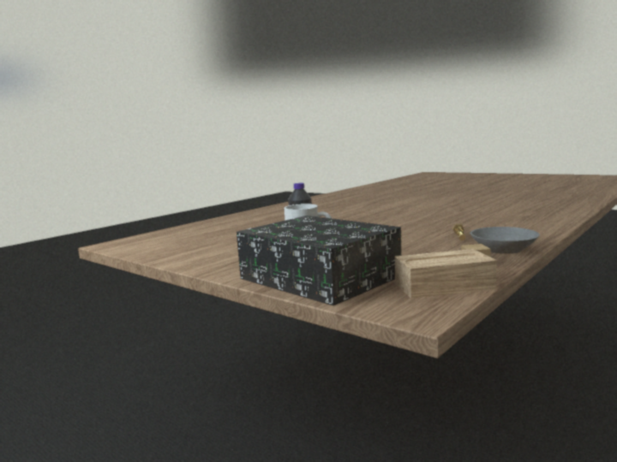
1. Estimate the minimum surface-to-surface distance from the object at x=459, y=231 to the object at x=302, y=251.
around 11.5 inches
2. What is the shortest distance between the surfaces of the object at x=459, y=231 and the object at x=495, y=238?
around 1.4 inches
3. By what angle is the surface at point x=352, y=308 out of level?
around 0°
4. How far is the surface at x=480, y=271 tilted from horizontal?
around 90°
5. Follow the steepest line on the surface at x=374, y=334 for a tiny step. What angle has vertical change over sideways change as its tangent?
around 90°
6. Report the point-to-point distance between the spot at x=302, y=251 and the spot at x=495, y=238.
around 20.6 inches
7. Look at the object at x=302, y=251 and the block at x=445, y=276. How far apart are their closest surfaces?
around 0.5 inches
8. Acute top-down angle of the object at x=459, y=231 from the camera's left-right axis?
around 78°
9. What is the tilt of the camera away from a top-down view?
around 78°
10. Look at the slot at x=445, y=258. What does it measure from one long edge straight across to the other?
around 1.6 inches
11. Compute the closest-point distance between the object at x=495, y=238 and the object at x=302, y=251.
around 8.7 inches
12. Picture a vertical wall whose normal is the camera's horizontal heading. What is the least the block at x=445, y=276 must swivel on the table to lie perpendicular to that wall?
around 82°
